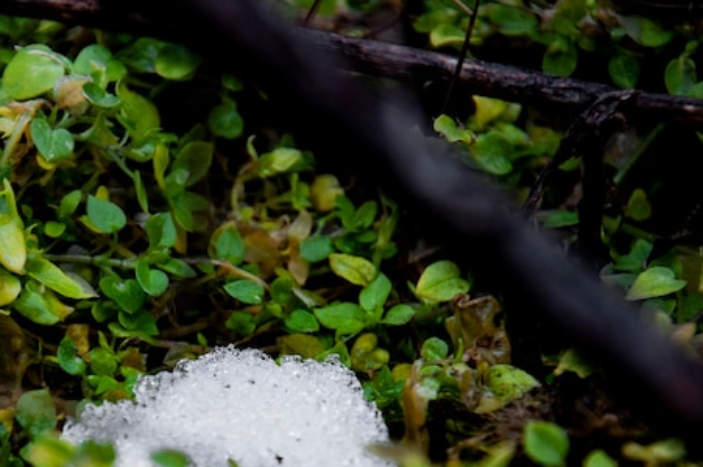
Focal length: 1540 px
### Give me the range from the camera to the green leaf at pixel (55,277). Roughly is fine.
Approximately 29 cm

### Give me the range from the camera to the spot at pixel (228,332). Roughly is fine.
Approximately 31 cm

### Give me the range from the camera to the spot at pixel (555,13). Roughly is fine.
Approximately 32 cm

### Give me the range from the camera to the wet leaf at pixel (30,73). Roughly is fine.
Approximately 30 cm

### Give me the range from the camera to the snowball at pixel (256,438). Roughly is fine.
Approximately 27 cm

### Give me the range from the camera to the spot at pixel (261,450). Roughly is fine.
Approximately 27 cm

